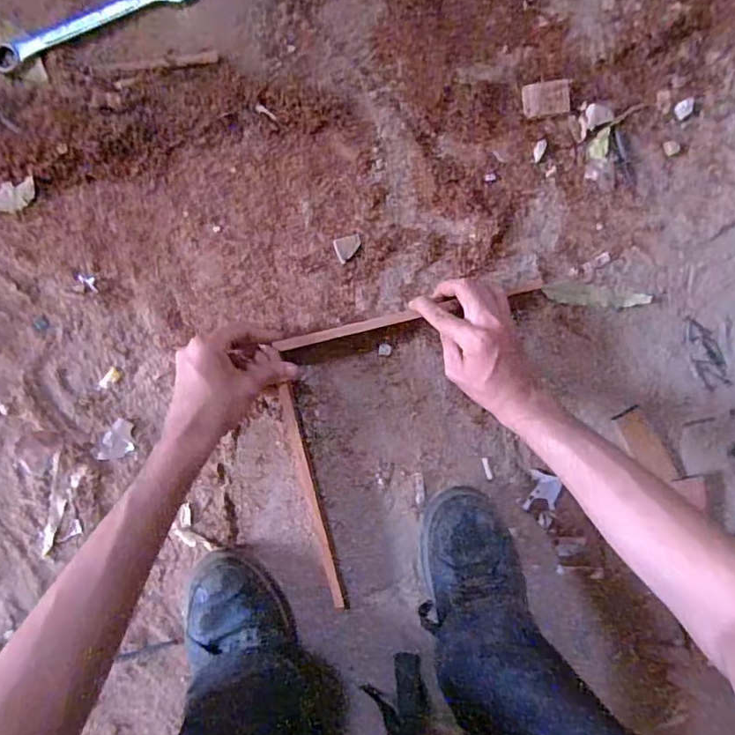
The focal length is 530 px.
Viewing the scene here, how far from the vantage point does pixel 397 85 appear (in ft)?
1.820

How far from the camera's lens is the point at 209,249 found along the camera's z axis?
0.548 m

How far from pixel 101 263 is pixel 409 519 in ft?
1.348

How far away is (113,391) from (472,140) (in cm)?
45.0

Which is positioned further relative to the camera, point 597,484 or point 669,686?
point 669,686

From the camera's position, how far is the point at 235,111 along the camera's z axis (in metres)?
0.538

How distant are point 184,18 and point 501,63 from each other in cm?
31.1

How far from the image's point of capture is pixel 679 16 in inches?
22.69

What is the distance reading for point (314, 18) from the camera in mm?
550

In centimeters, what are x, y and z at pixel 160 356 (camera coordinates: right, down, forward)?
(-21.1, -1.0, 54.5)

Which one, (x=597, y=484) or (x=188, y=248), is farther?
(x=188, y=248)

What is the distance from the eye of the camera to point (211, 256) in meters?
0.548

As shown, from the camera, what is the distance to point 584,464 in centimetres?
42.7

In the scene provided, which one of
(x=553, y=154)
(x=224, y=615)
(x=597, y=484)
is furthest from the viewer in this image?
(x=553, y=154)

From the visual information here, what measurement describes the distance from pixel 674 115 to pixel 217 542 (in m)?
0.668

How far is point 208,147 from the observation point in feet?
1.765

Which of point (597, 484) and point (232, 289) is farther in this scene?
point (232, 289)

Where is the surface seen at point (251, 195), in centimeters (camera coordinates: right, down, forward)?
(-11.7, -17.2, 55.0)

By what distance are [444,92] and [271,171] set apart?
0.630 ft

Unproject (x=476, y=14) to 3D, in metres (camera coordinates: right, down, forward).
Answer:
(0.109, -0.351, 0.557)

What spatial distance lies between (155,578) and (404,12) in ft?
2.088

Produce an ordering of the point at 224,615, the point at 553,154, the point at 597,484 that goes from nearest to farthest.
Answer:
the point at 597,484 → the point at 224,615 → the point at 553,154

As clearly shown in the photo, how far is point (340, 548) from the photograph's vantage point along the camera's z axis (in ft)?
1.846
